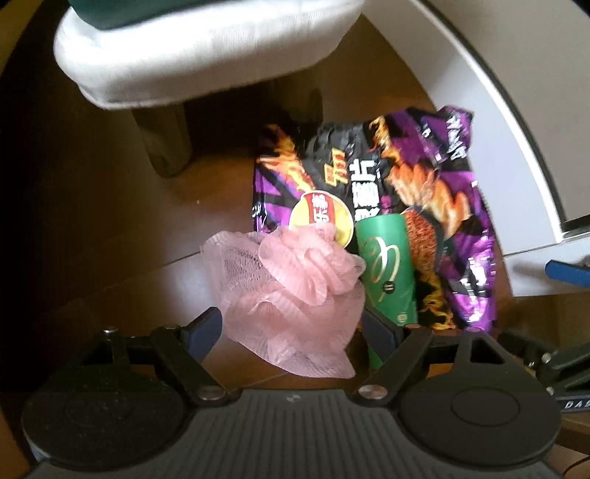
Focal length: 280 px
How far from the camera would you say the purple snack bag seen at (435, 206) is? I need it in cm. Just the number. 21
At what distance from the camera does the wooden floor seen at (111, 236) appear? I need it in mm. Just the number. 257
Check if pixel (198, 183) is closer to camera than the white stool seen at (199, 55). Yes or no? no
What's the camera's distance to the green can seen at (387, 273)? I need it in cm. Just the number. 20
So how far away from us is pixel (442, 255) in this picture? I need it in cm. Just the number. 20
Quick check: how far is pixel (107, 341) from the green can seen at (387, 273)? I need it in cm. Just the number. 19
